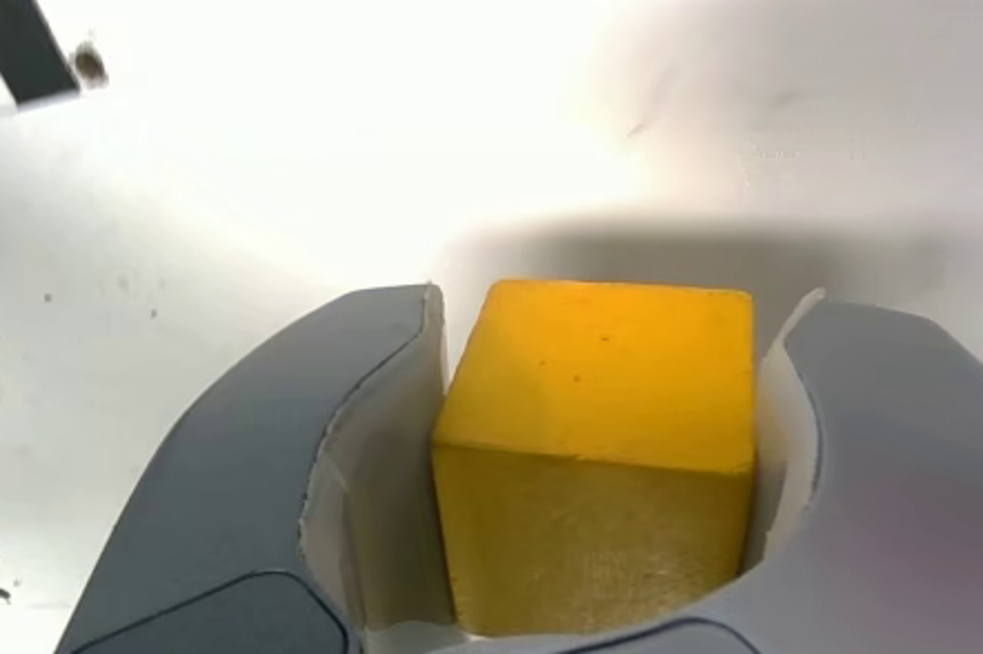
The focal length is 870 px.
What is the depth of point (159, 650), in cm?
7.1
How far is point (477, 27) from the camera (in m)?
0.175
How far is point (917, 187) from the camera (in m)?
0.172
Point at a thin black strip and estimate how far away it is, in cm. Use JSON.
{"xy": [32, 72], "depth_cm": 20.5}
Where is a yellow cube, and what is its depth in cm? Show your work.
Position in the image: (594, 450)
Opposite edges: (434, 458), (752, 458)
Size in the image = 752 - 434 = 318 px
Real size ≈ 3.9 cm
Depth = focal length * real size / size in the image = 870 * 3.9 / 318 = 10.7 cm
